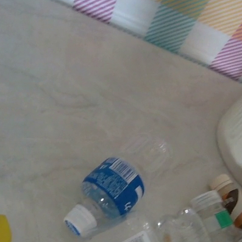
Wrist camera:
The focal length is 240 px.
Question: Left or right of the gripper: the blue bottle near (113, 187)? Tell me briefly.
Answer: From the hand's current position, the blue bottle near (113, 187) is to the left.

